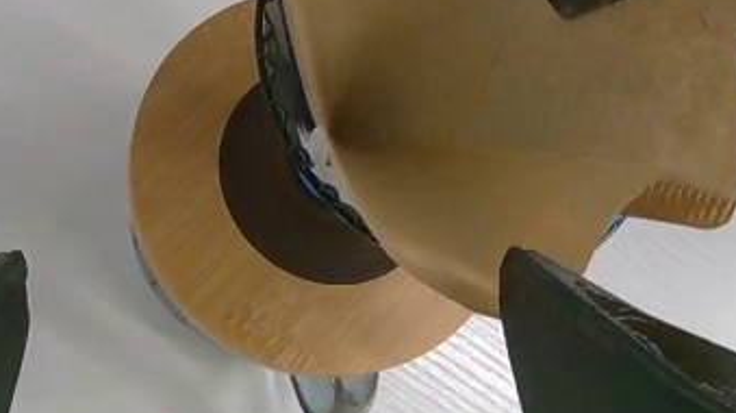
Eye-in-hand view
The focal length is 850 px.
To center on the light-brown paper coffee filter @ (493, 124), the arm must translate right.
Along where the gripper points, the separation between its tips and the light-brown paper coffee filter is 0.06 metres.
